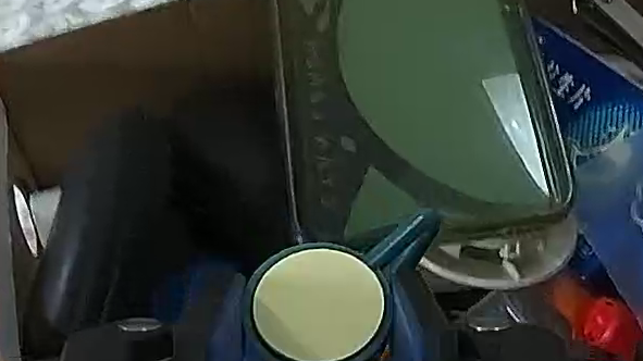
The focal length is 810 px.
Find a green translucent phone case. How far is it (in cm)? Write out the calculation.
Pixel: (411, 85)
Edges: (277, 44), (524, 11)
Apparent span = √((524 − 277)² + (44 − 11)²) = 249 px
Real span ≈ 7.7 cm
Distance = focal length × real span / apparent span = 810 × 7.7 / 249 = 25.0 cm
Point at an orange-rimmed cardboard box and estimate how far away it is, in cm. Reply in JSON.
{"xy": [36, 100], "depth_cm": 25.4}
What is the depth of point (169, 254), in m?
0.207
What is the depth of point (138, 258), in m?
0.193
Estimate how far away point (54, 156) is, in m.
0.266
